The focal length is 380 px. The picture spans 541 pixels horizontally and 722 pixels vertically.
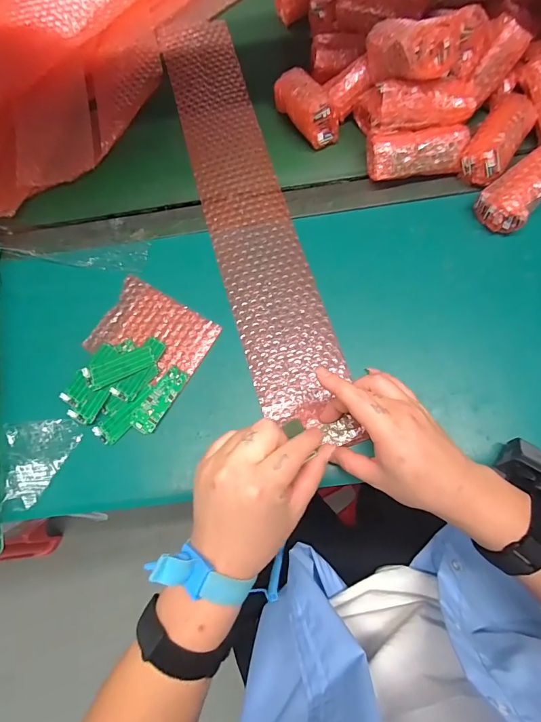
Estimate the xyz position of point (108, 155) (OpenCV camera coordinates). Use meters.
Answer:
(-0.206, -0.262, 0.484)

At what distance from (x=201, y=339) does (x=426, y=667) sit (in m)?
0.36

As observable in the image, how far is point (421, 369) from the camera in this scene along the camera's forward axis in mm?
397

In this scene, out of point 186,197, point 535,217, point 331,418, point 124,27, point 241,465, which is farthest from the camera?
point 124,27

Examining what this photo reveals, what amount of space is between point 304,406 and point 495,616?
0.29 metres

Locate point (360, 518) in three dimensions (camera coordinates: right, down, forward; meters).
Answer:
(0.134, 0.233, 0.564)

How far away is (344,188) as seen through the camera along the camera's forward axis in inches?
17.73

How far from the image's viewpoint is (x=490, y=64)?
1.306ft

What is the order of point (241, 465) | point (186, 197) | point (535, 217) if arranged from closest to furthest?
point (241, 465) < point (535, 217) < point (186, 197)

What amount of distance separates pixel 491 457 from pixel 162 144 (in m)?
0.52

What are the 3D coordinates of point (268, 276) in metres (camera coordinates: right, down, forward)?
(-0.003, -0.094, 0.425)

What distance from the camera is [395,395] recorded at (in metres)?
0.34

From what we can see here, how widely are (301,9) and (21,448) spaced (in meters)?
0.64

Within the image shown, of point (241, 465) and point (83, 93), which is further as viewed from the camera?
point (83, 93)

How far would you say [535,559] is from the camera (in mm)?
290

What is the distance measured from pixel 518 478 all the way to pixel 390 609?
7.15 inches

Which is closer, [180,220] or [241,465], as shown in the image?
[241,465]

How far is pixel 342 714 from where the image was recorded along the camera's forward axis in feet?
0.90

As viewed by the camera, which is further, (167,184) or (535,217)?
(167,184)

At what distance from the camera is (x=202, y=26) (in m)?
0.53

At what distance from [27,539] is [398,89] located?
118.0 cm

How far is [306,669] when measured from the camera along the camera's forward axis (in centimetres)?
33.2

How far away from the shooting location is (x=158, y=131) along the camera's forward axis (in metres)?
0.49
